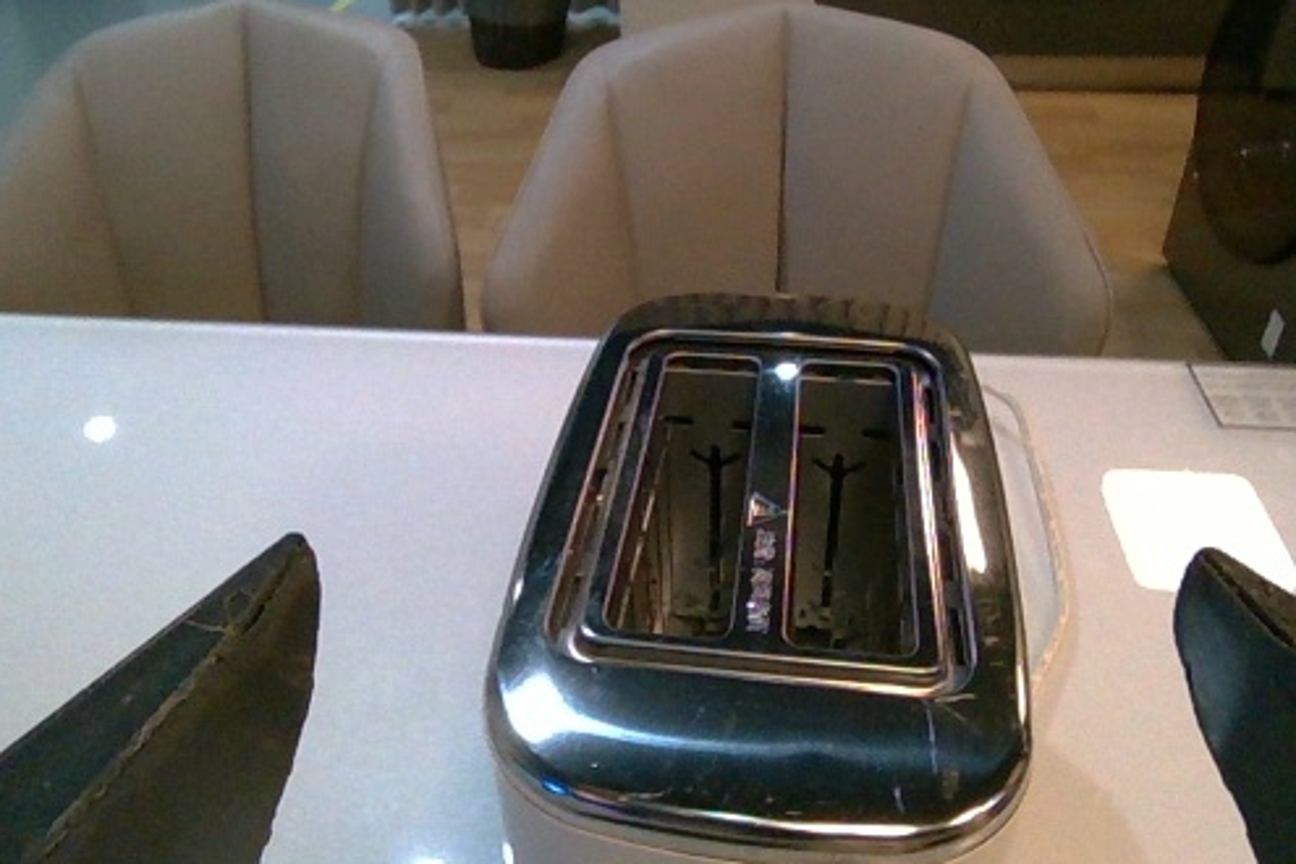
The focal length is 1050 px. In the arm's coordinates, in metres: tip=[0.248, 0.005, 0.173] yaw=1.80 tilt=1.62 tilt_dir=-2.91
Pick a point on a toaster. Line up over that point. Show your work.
Toaster: pixel (765, 595)
Going straight down, the gripper lands: below the picture
Gap right in the picture ≈ 0.020 m
Gap up in the picture ≈ 0.163 m
Picture right, in the arm's axes = (cos(yaw), sin(yaw)) = (cos(1.80), sin(1.80)) = (-0.227, 0.974)
Picture up, in the arm's axes = (-sin(yaw), cos(yaw)) = (-0.974, -0.227)
Move = gap right × picture right + gap up × picture up = 0.020 × (-0.227, 0.974) + 0.163 × (-0.974, -0.227) = (-0.163, -0.018) m
Target = tip + move = (0.248, 0.005) + (-0.163, -0.018) = (0.085, -0.013) m
Distance to move = √((-0.163)² + (-0.018)²) = 0.164 m
Lined up before moving (within 0.02 m)? 0.164 ≥ 0.02, so no
